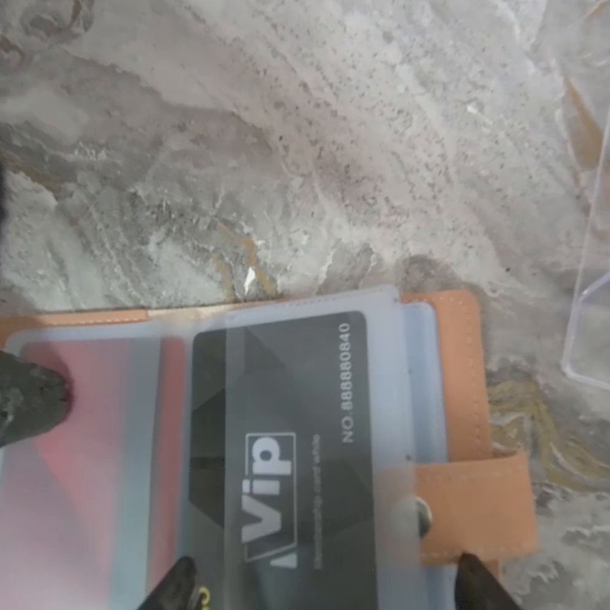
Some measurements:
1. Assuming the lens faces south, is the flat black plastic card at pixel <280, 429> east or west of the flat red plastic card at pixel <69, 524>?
West
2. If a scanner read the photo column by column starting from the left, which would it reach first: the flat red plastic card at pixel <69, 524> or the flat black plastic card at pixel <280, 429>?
The flat red plastic card
